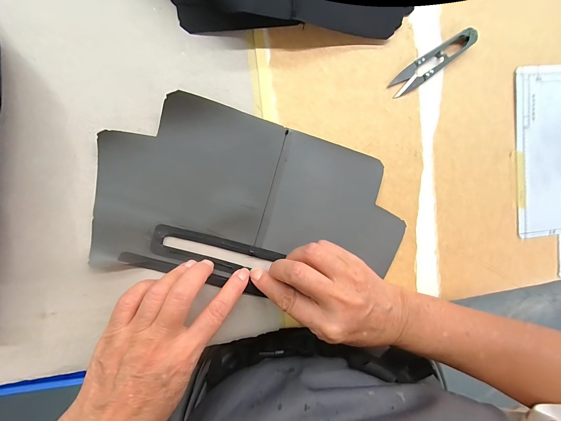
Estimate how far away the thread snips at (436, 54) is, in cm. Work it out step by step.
Endpoints: (393, 97), (478, 33)
True span ≈ 10.9 cm
Span in pixels = √((478 - 393)² + (97 - 33)²) = 106 px
Focal length ≈ 270 px
Depth = focal length × true span / span in pixels = 270 × 10.9 / 106 = 27.8 cm
